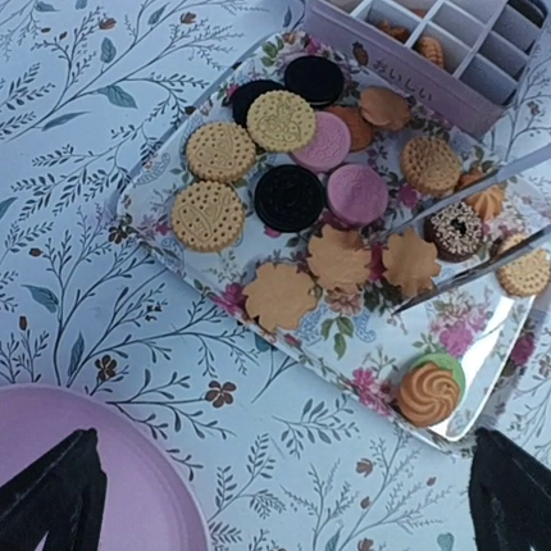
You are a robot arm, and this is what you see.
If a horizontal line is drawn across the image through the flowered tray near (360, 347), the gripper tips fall below it.
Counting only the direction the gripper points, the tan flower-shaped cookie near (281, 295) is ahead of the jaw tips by 0.162 meters.
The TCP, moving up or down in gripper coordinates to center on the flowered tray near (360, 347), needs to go 0.093 meters down.
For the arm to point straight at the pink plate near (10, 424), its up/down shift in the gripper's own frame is 0.117 meters down.
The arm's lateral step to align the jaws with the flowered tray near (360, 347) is 0.048 meters to the right.
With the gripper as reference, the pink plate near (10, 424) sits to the left.
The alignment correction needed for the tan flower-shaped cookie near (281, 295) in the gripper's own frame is 0.003 meters to the left and 0.057 meters down.
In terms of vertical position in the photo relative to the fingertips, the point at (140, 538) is further down.
